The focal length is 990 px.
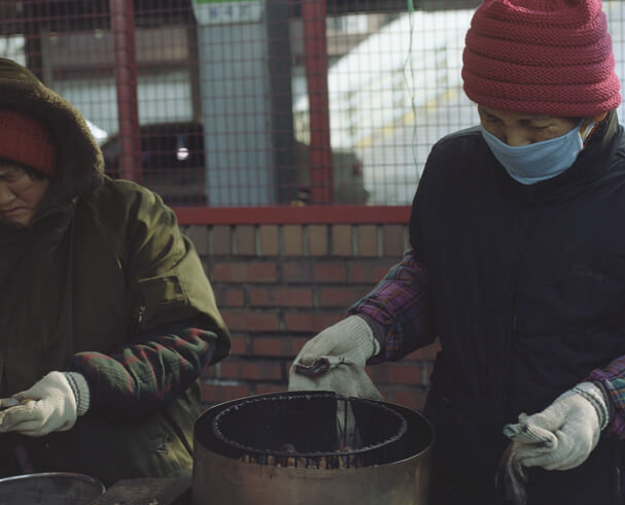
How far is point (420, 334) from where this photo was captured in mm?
2442

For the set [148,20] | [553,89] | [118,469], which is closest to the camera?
[553,89]

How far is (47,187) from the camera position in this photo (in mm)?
2547

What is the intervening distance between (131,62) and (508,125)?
3.20m

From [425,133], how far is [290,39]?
966 millimetres

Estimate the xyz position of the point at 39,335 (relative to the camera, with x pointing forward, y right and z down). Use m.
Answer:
(2.47, -0.69, 0.21)

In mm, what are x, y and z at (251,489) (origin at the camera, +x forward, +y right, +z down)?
(1600, -98, 381)

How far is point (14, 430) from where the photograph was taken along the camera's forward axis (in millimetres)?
2128

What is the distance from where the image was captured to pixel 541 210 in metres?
2.20

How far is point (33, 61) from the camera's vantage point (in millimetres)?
6707

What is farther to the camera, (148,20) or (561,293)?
(148,20)

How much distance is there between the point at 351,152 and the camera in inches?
309

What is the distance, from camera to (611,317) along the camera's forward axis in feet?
7.12

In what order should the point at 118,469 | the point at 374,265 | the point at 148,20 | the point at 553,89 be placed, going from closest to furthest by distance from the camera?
the point at 553,89, the point at 118,469, the point at 374,265, the point at 148,20

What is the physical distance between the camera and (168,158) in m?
5.21

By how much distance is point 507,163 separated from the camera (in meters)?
2.18

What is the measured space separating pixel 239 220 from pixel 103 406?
8.32ft

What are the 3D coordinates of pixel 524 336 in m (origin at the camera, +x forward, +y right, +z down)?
(2.19, 0.46, 0.18)

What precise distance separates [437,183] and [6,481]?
118cm

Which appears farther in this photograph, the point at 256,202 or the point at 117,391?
the point at 256,202

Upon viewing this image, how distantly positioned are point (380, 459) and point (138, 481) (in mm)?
563

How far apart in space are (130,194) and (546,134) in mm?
1115

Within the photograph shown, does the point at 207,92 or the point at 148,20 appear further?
the point at 148,20
